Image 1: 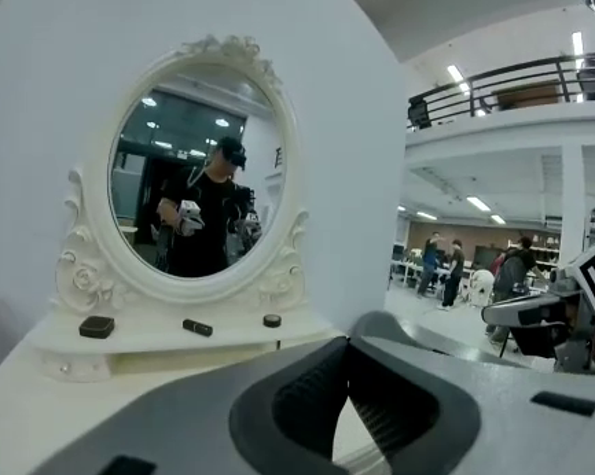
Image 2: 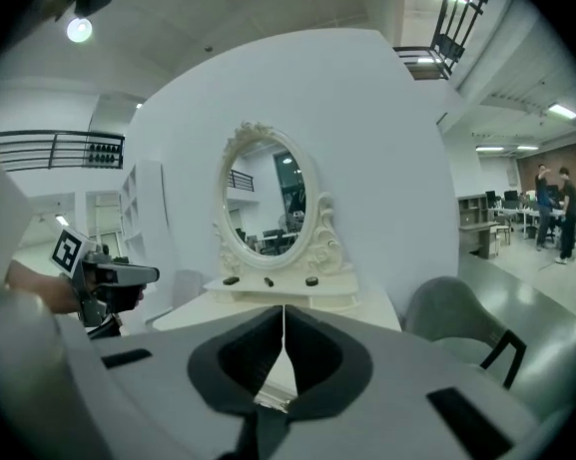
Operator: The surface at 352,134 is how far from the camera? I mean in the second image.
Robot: Somewhere near 0.51 meters.
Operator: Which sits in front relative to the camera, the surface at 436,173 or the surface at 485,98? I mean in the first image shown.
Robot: The surface at 485,98, it seems.
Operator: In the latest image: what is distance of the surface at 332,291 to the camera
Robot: Its depth is about 0.47 meters.
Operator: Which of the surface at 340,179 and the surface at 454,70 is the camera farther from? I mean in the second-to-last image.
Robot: It would be the surface at 454,70.
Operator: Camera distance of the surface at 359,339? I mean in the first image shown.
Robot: Around 0.10 meters.
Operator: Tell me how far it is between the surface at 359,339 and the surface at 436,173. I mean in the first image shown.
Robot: Around 4.24 meters.
